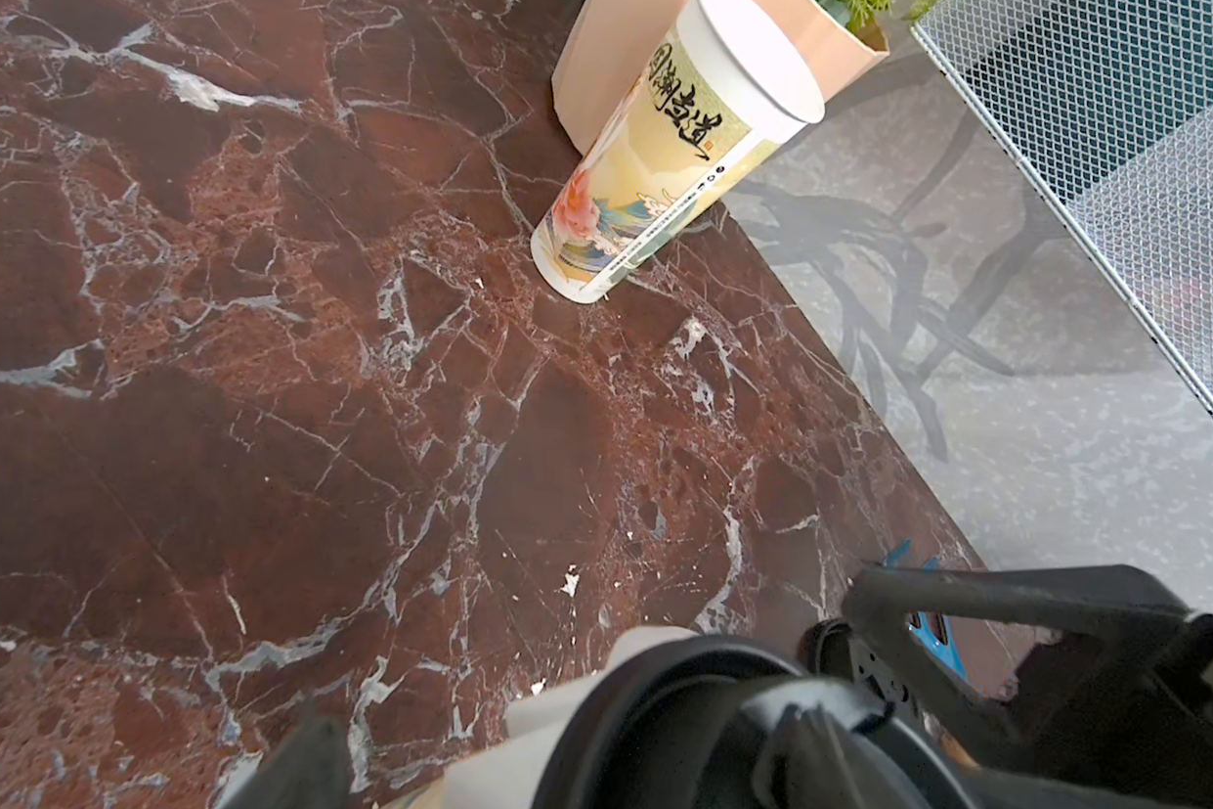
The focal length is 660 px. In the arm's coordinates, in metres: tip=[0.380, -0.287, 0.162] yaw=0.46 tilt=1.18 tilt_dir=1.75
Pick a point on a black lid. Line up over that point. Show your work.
Black lid: at (652, 707)
Where the gripper would land: (561, 749)
Offset right in the image ≈ 0.014 m
Offset up in the image ≈ 0.005 m
Image right, in the arm's axes = (cos(yaw), sin(yaw)) = (cos(0.46), sin(0.46)) = (0.896, 0.444)
Image up, in the arm's axes = (-sin(yaw), cos(yaw)) = (-0.444, 0.896)
Move = offset right · image right + offset up · image up = 0.014 · (0.896, 0.444) + 0.005 · (-0.444, 0.896) = (0.010, 0.011) m
Goal = tip + move = (0.380, -0.287) + (0.010, 0.011) = (0.390, -0.276) m
Length of the move = √(0.010² + 0.011²) = 0.015 m
Lined up to begin with (within 0.02 m)? 0.015 < 0.02, so yes
